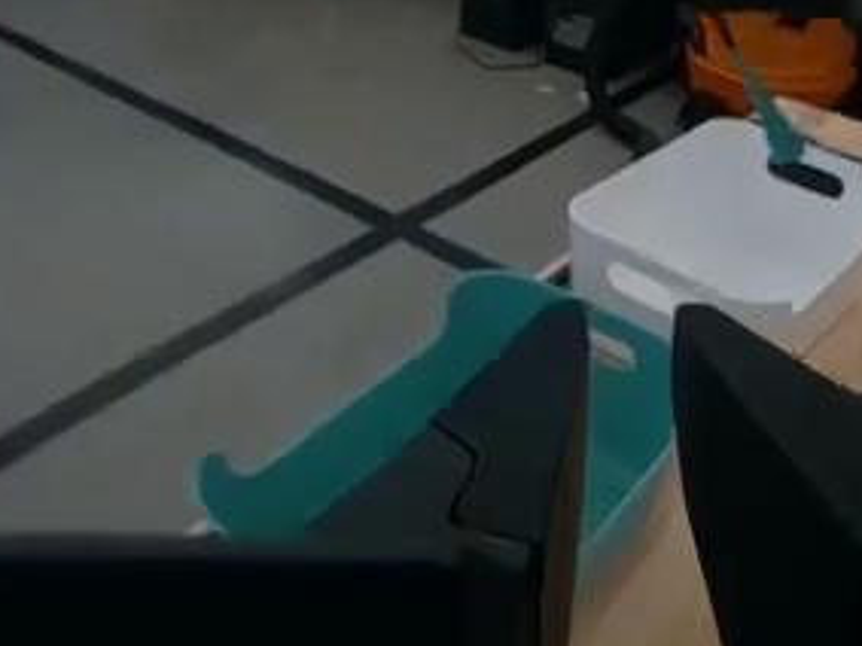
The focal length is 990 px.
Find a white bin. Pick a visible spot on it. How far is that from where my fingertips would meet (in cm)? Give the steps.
Where the fingertips would meet: at (646, 358), depth ≈ 11.0 cm
White bin: at (692, 233), depth ≈ 64.4 cm
Ahead = object depth - fingertip depth = 64.4 - 11.0 = 53.4 cm
Right of the fingertips ≈ 8.0 cm
Down from the fingertips ≈ 1.1 cm
Distance = sqrt(ahead^2 + right^2 + down^2) = sqrt(53.4^2 + 8.0^2 + 1.1^2) = 54.0 cm
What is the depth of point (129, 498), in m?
1.522
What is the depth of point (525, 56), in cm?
322.1
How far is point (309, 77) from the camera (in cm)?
295.3
